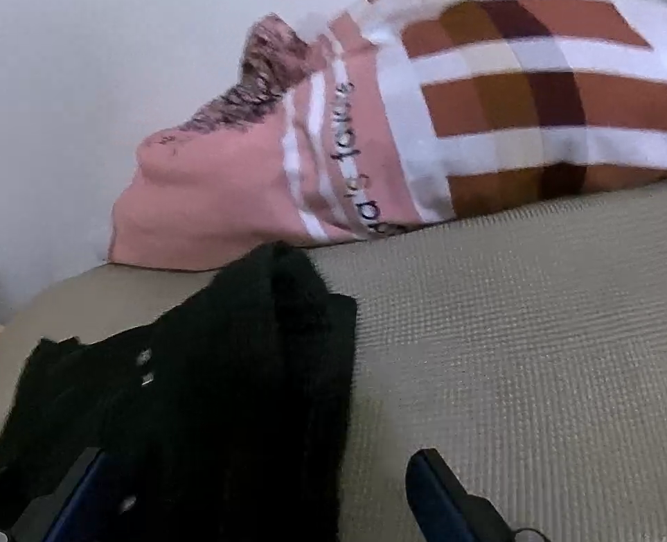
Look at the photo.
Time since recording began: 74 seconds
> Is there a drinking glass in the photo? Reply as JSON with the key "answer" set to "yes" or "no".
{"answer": "no"}
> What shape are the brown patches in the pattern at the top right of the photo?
The brown patches are roughly rectangular.
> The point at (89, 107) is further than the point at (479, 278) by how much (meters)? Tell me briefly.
0.320 m, approximately.
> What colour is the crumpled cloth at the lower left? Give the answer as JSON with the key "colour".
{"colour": "black"}
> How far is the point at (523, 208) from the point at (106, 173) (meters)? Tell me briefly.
Around 0.608 m.
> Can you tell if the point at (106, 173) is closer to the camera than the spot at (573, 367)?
No.
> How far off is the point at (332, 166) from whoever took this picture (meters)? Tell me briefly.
Depth: 0.262 m.
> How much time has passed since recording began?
74 seconds have passed since recording began.
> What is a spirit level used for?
A spirit level is used to check whether a surface is perfectly horizontal or vertical.
